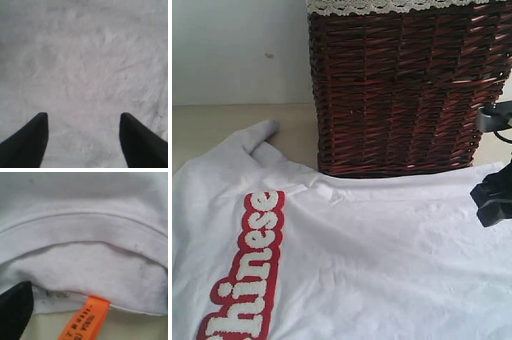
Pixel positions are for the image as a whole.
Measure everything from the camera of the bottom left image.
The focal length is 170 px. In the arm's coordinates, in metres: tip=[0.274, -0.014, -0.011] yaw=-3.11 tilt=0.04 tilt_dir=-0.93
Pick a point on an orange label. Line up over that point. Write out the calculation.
Orange label: pixel (82, 320)
Where the gripper would land: (102, 293)
Error right in the image ≈ -0.010 m
Error up in the image ≈ 0.004 m
Image right, in the arm's axes = (cos(yaw), sin(yaw)) = (cos(-3.11), sin(-3.11)) = (-1.000, -0.032)
Image up, in the arm's axes = (-sin(yaw), cos(yaw)) = (0.032, -1.000)
Move = error right × image right + error up × image up = -0.010 × (-1.000, -0.032) + 0.004 × (0.032, -1.000) = (0.010, -0.004) m
Target = tip + move = (0.274, -0.014) + (0.010, -0.004) = (0.284, -0.018) m
Distance to move = √(0.010² + (-0.004)²) = 0.011 m
Lined up before moving (within 0.02 m)? 0.011 < 0.02, so yes
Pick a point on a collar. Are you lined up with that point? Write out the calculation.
Collar: pixel (93, 226)
Where the gripper would land: (102, 293)
Error right in the image ≈ -0.007 m
Error up in the image ≈ 0.045 m
Image right, in the arm's axes = (cos(yaw), sin(yaw)) = (cos(-3.11), sin(-3.11)) = (-1.000, -0.032)
Image up, in the arm's axes = (-sin(yaw), cos(yaw)) = (0.032, -1.000)
Move = error right × image right + error up × image up = -0.007 × (-1.000, -0.032) + 0.045 × (0.032, -1.000) = (0.008, -0.045) m
Target = tip + move = (0.274, -0.014) + (0.008, -0.045) = (0.282, -0.059) m
Distance to move = √(0.008² + (-0.045)²) = 0.046 m
Lined up (within 0.02 m)? 0.046 ≥ 0.02, so no
